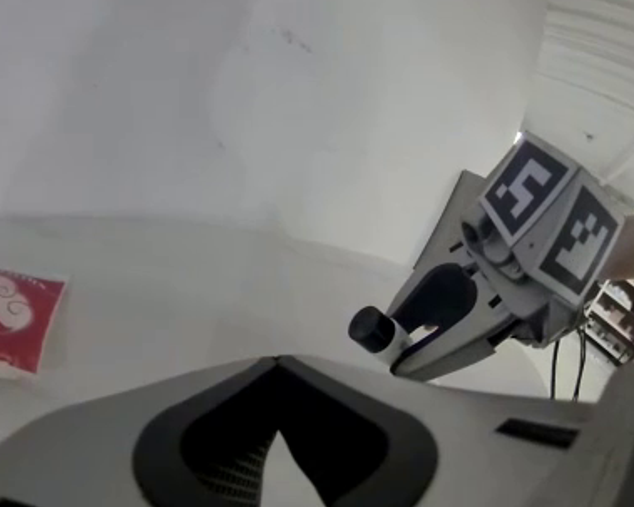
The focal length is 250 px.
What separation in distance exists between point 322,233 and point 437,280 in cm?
38.4

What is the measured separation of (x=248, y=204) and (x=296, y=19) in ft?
1.031

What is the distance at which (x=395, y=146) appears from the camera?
619 millimetres

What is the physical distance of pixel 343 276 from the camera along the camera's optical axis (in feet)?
1.361

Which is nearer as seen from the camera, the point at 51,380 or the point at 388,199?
the point at 51,380

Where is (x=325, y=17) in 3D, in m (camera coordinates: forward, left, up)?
(0.320, -0.033, 0.383)

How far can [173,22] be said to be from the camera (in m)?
0.200

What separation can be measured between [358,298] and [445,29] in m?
0.726

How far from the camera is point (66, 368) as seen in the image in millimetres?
115

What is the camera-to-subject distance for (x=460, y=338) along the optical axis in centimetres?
16.5

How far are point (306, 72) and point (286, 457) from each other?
0.486 metres

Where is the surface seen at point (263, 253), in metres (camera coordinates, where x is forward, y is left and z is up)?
(0.373, 0.080, 0.000)

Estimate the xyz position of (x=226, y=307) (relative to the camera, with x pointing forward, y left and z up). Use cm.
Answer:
(24.9, 9.2, -5.7)

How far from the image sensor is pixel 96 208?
25.1 cm

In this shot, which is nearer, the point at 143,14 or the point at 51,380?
the point at 51,380

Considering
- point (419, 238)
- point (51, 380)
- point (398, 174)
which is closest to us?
point (51, 380)

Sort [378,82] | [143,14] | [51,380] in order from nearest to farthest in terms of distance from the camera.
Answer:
[51,380] → [143,14] → [378,82]

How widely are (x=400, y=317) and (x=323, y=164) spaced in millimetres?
351

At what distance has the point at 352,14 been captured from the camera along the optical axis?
345 mm

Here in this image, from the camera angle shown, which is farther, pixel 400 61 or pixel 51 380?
pixel 400 61

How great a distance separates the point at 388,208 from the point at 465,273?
574mm

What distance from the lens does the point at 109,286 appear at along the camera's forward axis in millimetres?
191

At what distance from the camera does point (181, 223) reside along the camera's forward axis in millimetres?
341
